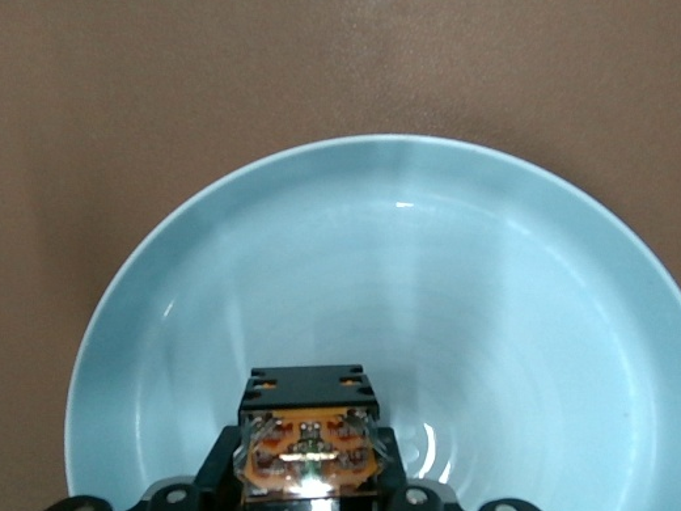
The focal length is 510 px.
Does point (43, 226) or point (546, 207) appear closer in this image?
point (546, 207)

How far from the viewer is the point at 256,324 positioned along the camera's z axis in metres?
0.16

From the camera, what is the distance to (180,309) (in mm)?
154

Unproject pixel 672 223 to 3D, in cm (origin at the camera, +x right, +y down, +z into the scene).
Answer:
(9.8, -0.9, 14.9)

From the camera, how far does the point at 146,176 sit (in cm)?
15.6

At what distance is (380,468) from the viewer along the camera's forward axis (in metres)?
0.12

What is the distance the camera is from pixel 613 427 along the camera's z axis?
15.0 centimetres

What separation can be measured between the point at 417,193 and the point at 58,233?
0.11m

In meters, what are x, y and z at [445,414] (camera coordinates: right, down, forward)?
(0.033, 0.050, 0.155)

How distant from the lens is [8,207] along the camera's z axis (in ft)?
0.52

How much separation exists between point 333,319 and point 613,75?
0.351ft

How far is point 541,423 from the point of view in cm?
15.3

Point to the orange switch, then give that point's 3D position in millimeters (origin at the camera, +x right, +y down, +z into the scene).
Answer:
[307, 452], at (-8, 48, 121)

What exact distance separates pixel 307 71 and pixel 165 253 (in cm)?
6.7

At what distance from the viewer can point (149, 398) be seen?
0.16 meters

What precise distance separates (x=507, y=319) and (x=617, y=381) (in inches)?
1.48
